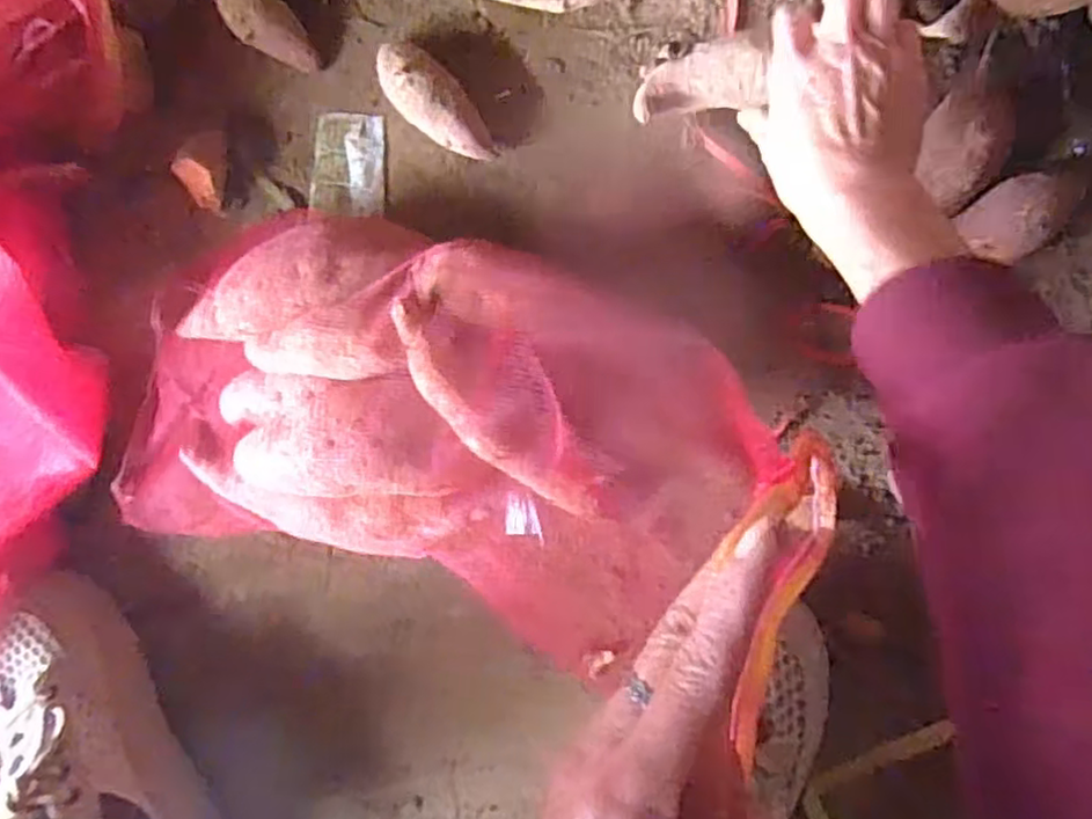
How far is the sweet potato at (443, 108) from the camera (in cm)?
48.2
